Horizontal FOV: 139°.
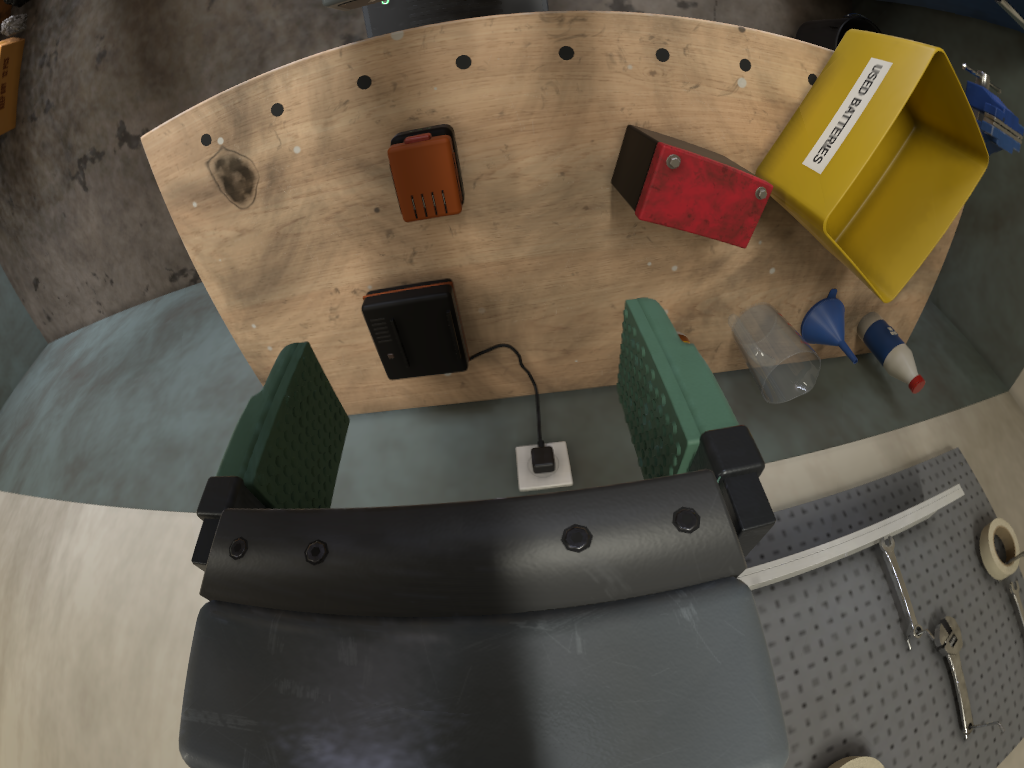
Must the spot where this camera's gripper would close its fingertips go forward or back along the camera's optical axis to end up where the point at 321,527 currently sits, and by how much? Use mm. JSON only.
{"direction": "back", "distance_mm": 65}

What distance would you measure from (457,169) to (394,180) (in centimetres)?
7.6

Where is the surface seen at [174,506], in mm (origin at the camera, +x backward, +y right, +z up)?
(-658, -707, -257)

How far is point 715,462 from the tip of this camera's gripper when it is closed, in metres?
0.080

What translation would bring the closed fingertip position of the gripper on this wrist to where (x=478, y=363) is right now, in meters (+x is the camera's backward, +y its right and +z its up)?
(-0.587, -0.044, 0.029)

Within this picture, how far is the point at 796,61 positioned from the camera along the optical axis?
0.357m

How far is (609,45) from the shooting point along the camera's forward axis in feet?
1.225

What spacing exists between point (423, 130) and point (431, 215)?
0.340 feet

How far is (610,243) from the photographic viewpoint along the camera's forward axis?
22.44 inches

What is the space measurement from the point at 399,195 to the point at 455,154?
8.1cm

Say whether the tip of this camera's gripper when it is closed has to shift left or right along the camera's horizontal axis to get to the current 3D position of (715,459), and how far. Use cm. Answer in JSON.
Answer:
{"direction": "right", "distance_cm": 5.2}

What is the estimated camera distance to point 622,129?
45.2cm

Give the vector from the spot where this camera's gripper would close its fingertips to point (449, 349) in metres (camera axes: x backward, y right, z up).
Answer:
(-0.497, -0.081, 0.046)

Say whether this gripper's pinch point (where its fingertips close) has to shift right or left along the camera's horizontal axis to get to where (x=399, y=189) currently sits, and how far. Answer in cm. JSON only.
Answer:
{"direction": "left", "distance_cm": 11.5}

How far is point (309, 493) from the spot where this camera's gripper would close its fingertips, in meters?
0.062

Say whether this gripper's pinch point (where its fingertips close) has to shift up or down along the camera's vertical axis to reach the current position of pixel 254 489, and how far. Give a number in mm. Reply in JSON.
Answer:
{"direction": "down", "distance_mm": 30}

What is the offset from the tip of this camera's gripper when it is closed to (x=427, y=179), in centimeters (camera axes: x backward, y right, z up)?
(-29.8, -8.2, 22.4)

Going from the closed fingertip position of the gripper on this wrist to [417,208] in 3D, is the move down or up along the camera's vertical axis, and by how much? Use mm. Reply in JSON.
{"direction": "up", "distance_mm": 198}

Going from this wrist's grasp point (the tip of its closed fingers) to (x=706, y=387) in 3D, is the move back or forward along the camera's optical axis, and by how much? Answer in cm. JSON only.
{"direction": "back", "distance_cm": 4.3}

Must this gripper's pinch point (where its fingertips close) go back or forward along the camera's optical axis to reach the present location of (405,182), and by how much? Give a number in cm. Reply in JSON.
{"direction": "forward", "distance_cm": 29.8}
